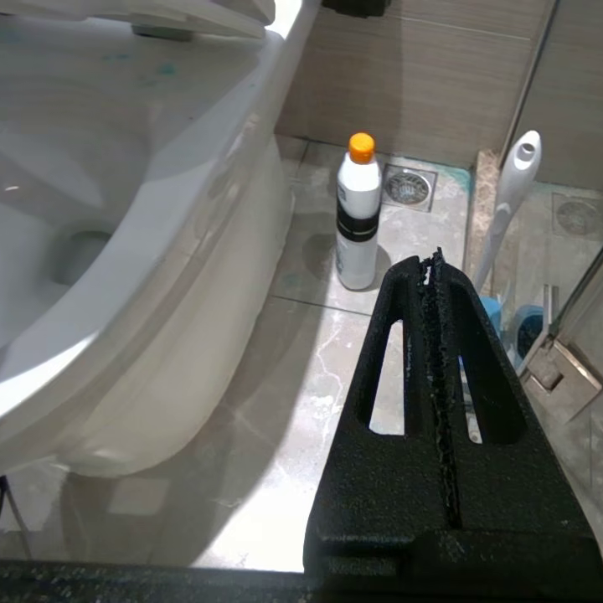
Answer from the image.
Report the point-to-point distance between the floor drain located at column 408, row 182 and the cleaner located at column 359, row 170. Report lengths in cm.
31.2 centimetres.

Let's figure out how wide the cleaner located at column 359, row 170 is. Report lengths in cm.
5.6 centimetres.

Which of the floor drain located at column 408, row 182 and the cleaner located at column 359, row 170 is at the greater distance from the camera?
The floor drain.

